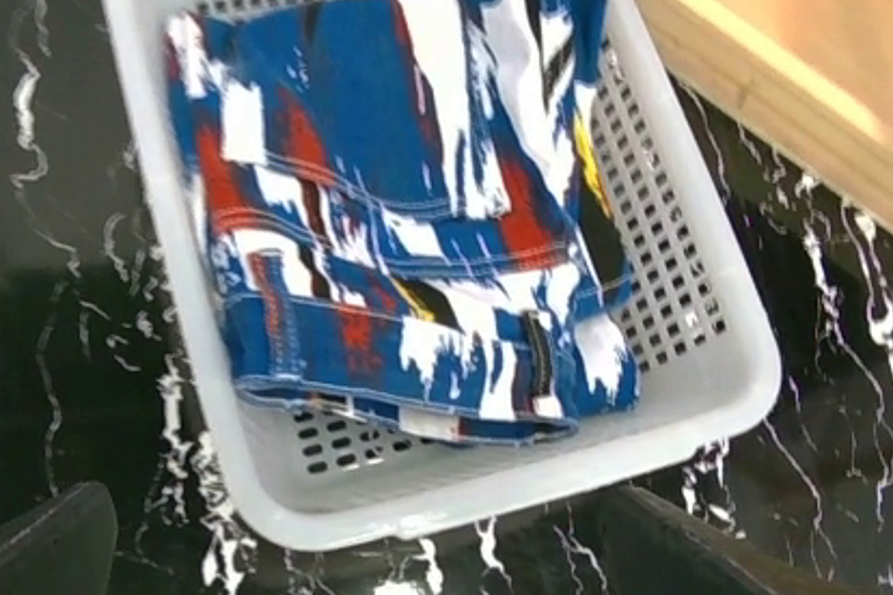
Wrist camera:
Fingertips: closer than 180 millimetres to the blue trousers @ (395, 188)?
No
